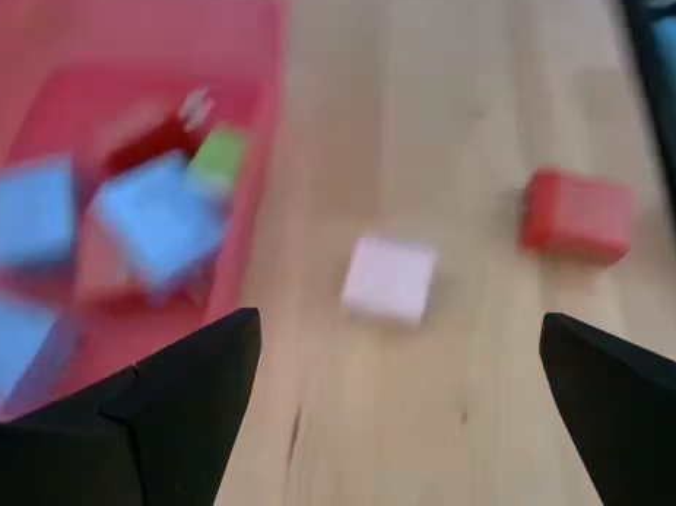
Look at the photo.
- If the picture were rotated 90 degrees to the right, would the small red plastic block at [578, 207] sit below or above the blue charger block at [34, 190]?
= below
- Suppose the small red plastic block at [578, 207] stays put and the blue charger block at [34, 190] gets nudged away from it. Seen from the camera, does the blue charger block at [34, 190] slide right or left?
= left
